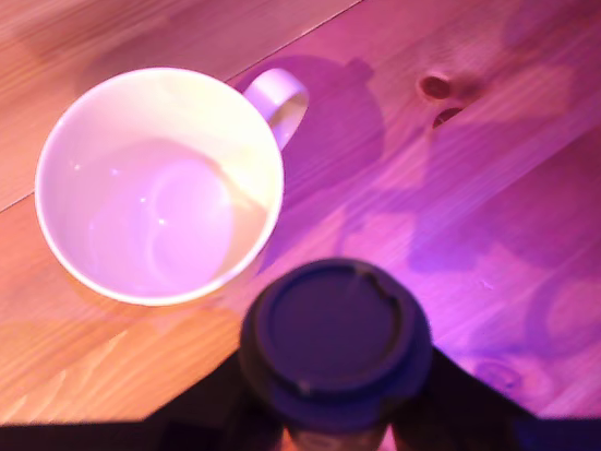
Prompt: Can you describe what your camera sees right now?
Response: A white mug with nothing visible inside sits at the upper left, seen from above, with its handle pointing to the upper right. A dark, round-topped object is near the bottom centre, in front of some dark shapes along the lower edge. Warm light falls on the left and purple-pink light on the right, with several shadows.

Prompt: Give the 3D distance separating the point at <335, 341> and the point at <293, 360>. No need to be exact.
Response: 7 mm

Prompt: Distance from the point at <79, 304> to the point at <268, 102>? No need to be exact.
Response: 131 mm

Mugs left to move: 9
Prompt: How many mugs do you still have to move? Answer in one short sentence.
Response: I still have 9 mugs to move.

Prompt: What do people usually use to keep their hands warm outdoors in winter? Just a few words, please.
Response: Gloves or mittens

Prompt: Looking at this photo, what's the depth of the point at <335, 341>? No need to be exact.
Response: 74 mm

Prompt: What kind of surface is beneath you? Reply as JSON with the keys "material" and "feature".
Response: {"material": "wood", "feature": "visible grain and knots"}

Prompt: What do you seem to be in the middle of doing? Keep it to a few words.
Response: Possibly bringing a dark-topped object near a mug

